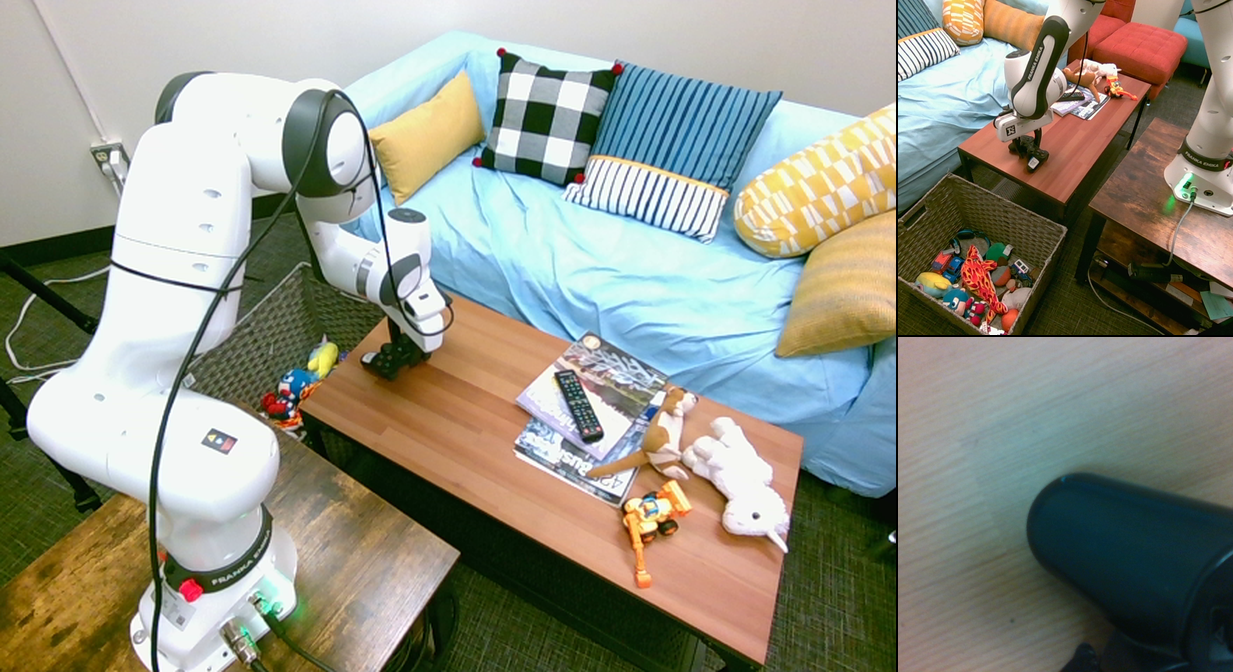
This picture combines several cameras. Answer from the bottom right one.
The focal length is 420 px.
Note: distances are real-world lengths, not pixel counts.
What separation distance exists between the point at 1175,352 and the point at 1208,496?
49 mm

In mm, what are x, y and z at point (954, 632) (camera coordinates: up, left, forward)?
(-44, 38, 147)

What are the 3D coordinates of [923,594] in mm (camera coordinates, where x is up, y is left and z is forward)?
(-31, 48, 146)

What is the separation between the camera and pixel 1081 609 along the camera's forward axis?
145 mm

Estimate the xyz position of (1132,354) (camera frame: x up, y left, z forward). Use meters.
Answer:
(0.050, -0.022, 0.140)

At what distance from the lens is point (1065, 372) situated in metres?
0.14

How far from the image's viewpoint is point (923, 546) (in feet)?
0.47

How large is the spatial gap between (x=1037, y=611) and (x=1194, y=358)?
3.94 inches

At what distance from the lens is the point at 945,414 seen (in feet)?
0.46

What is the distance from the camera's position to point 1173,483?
0.470 feet

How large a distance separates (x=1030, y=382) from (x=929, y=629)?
90 millimetres

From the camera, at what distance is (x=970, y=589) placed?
0.477ft

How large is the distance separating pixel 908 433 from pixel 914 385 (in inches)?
0.62

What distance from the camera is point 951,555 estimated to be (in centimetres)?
14.5

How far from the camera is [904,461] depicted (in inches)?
5.59

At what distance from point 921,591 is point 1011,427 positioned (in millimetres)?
63

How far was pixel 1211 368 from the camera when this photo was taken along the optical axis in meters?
0.14

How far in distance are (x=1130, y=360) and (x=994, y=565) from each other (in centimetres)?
8.2
